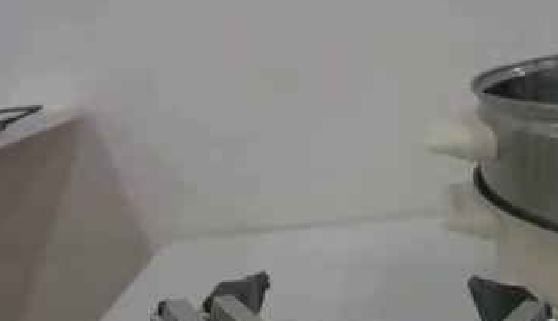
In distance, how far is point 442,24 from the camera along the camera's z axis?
624 mm

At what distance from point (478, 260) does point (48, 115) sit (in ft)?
1.75

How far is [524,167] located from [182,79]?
1.638 feet

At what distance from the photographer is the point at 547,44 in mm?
607

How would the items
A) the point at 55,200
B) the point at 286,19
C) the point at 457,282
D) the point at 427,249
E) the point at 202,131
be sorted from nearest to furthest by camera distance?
1. the point at 457,282
2. the point at 427,249
3. the point at 286,19
4. the point at 202,131
5. the point at 55,200

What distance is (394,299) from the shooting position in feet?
1.68

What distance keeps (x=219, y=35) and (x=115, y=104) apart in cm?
17.0

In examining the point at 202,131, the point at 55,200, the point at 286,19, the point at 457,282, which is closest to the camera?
the point at 457,282

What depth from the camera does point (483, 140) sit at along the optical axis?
320mm

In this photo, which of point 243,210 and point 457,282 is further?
point 243,210

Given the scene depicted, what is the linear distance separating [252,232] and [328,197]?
11.7cm

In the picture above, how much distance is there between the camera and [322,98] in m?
0.67

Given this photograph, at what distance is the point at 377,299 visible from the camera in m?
0.52

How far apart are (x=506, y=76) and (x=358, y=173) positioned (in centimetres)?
31.0

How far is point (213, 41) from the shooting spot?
26.61 inches

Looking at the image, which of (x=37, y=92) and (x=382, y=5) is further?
(x=37, y=92)

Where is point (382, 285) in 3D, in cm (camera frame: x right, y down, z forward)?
(11.0, 13.3, 54.1)

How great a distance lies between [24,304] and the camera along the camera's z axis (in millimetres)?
831

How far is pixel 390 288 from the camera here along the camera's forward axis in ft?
1.74

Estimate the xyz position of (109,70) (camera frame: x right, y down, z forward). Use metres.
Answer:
(-0.216, -0.118, 0.707)

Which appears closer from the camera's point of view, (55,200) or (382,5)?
(382,5)

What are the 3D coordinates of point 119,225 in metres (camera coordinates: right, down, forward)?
(-0.222, 0.092, 0.770)

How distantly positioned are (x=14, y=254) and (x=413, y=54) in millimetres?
635
